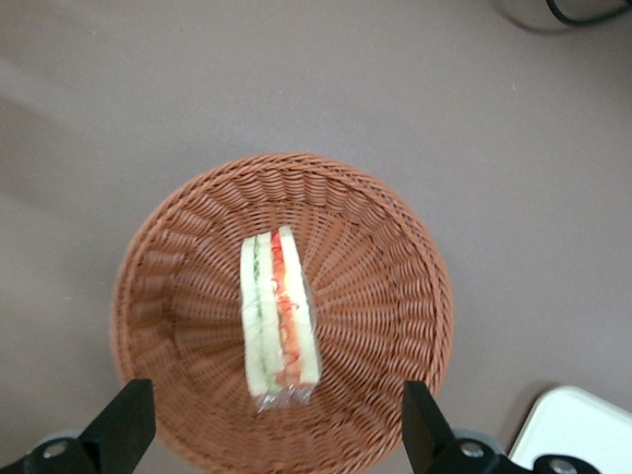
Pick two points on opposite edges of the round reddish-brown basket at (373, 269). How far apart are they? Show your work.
Physical size ~ 29.1 cm
Edges: (194, 178), (373, 462)
Size in pixels = sqrt((373 - 194)**2 + (462 - 178)**2) = 336 px
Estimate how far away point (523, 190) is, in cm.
42.6
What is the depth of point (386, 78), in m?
0.415
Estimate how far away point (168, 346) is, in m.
0.395
